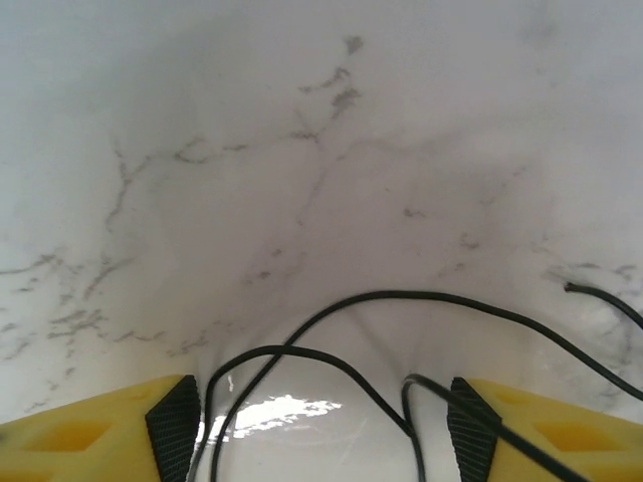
In this image, the depth of the spot at (236, 63) is roughly 0.079 m.
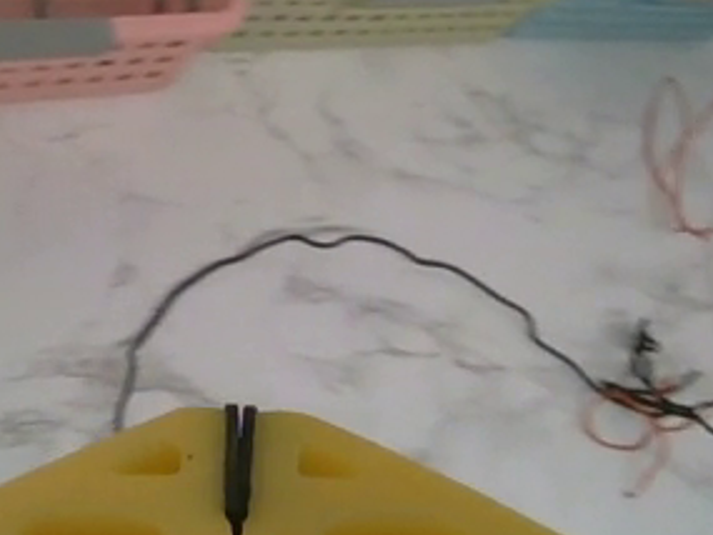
In this image, the depth of the spot at (686, 481) is roughly 0.551 m.
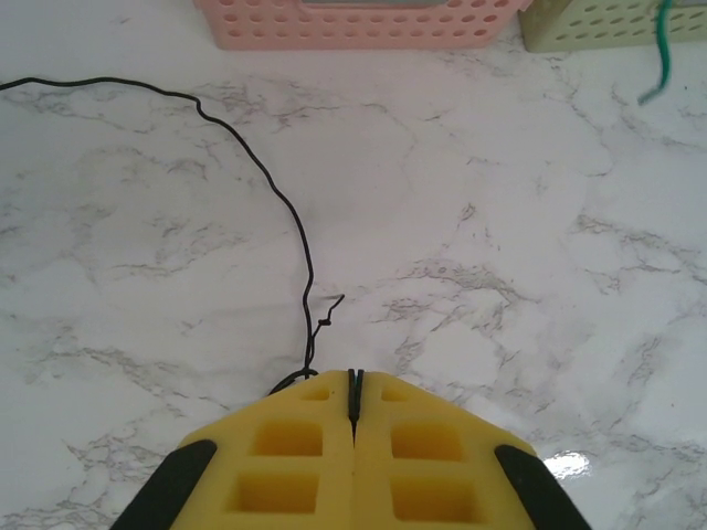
In this image, the depth of the spot at (88, 357) is roughly 0.259 m.
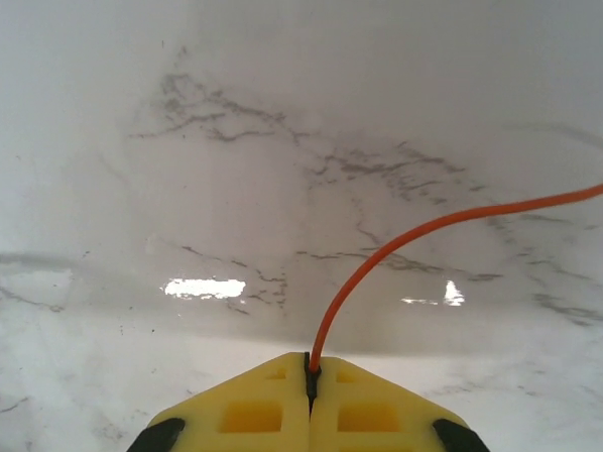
In this image, the depth of the spot at (529, 15) is roughly 0.073 m.
